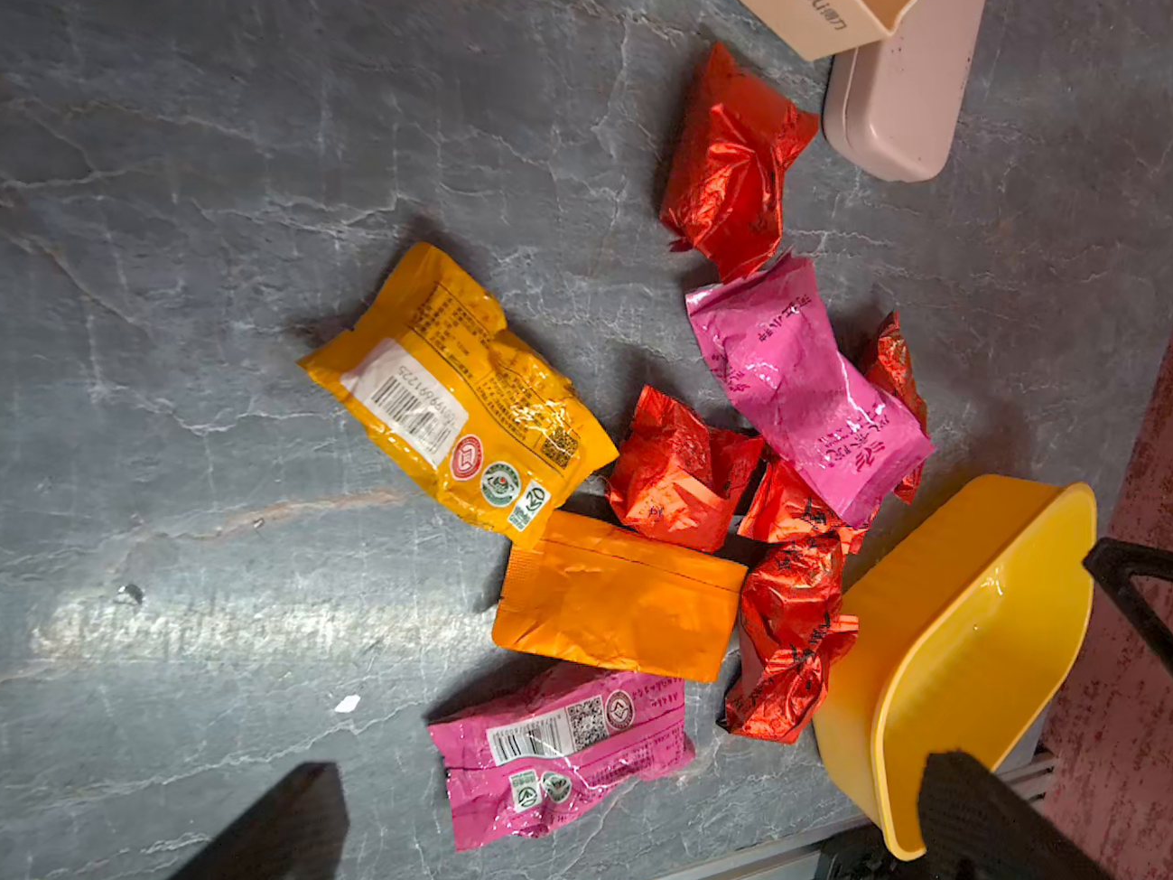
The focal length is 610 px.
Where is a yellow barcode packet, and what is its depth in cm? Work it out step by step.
Location: (469, 410)
Edge pixels: (371, 307), (563, 499)
Apparent size = sqrt((563 - 371)^2 + (499 - 307)^2) = 272 px
Real size: about 9.3 cm
Depth = focal length * real size / apparent size = 610 * 9.3 / 272 = 20.9 cm
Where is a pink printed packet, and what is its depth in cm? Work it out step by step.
Location: (842, 429)
Edge pixels: (737, 281), (883, 498)
Apparent size = sqrt((883 - 737)^2 + (498 - 281)^2) = 262 px
Real size: about 12.3 cm
Depth = focal length * real size / apparent size = 610 * 12.3 / 262 = 28.6 cm
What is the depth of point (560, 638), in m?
0.245
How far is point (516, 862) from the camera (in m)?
0.289
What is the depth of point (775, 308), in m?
0.255
